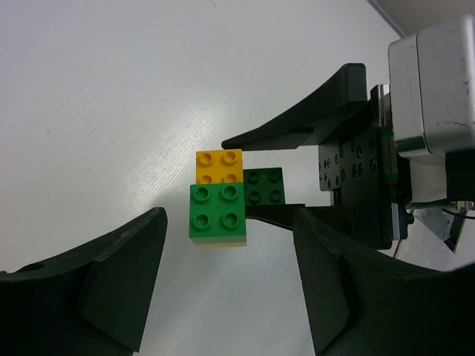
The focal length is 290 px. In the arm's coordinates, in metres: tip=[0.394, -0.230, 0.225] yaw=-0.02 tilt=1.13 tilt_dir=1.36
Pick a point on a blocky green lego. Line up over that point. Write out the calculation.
Blocky green lego: pixel (217, 204)
Going straight down, the gripper lands at: (167, 231)
Error right in the picture ≈ -0.001 m
Error up in the picture ≈ 0.007 m
Picture right, in the arm's axes = (cos(yaw), sin(yaw)) = (cos(-0.02), sin(-0.02)) = (1.000, -0.020)
Picture up, in the arm's axes = (-sin(yaw), cos(yaw)) = (0.020, 1.000)
Move = error right * picture right + error up * picture up = -0.001 * (1.000, -0.020) + 0.007 * (0.020, 1.000) = (-0.001, 0.007) m
Target = tip + move = (0.394, -0.230) + (-0.001, 0.007) = (0.393, -0.223) m
Distance to move = sqrt((-0.001)^2 + 0.007^2) = 0.007 m
Lined up before moving (within 0.02 m)? 0.007 < 0.02, so yes
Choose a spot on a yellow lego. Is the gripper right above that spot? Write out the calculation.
Yellow lego: pixel (220, 166)
Going straight down, the gripper lands at: (167, 231)
Error right in the picture ≈ 0.007 m
Error up in the picture ≈ 0.036 m
Picture right, in the arm's axes = (cos(yaw), sin(yaw)) = (cos(-0.02), sin(-0.02)) = (1.000, -0.020)
Picture up, in the arm's axes = (-sin(yaw), cos(yaw)) = (0.020, 1.000)
Move = error right * picture right + error up * picture up = 0.007 * (1.000, -0.020) + 0.036 * (0.020, 1.000) = (0.008, 0.036) m
Target = tip + move = (0.394, -0.230) + (0.008, 0.036) = (0.402, -0.194) m
Distance to move = sqrt(0.008^2 + 0.036^2) = 0.037 m
Lined up (within 0.02 m)? 0.037 >= 0.02, so no
